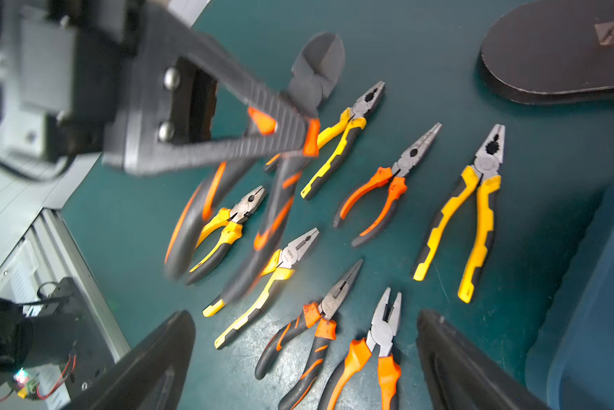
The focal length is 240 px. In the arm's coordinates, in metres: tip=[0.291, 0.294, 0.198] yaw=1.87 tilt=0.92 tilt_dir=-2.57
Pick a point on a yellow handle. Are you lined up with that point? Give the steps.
Yellow handle: at (490, 185)
Going straight down, the gripper lands at: (360, 315)
Offset right in the picture ≈ 0.140 m
Offset up in the picture ≈ 0.112 m
Picture right, in the arm's axes = (cos(yaw), sin(yaw)) = (cos(1.87), sin(1.87)) = (-0.295, 0.956)
Picture up, in the arm's axes = (-sin(yaw), cos(yaw)) = (-0.956, -0.295)
Move = offset right × picture right + offset up × picture up = 0.140 × (-0.295, 0.956) + 0.112 × (-0.956, -0.295) = (-0.148, 0.101) m
Target = tip + move = (0.291, 0.294) + (-0.148, 0.101) = (0.143, 0.395) m
Length of the move = √((-0.148)² + 0.101²) = 0.179 m
Lined up (within 0.02 m)? 0.179 ≥ 0.02, so no
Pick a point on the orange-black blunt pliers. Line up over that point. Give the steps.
Orange-black blunt pliers: at (415, 152)
Going straight down, the gripper lands at: (360, 315)
Offset right in the picture ≈ 0.080 m
Offset up in the picture ≈ 0.162 m
Picture right, in the arm's axes = (cos(yaw), sin(yaw)) = (cos(1.87), sin(1.87)) = (-0.295, 0.956)
Picture up, in the arm's axes = (-sin(yaw), cos(yaw)) = (-0.956, -0.295)
Move = offset right × picture right + offset up × picture up = 0.080 × (-0.295, 0.956) + 0.162 × (-0.956, -0.295) = (-0.178, 0.029) m
Target = tip + move = (0.291, 0.294) + (-0.178, 0.029) = (0.113, 0.323) m
Length of the move = √((-0.178)² + 0.029²) = 0.180 m
Already lined up (within 0.02 m)? 0.180 ≥ 0.02, so no
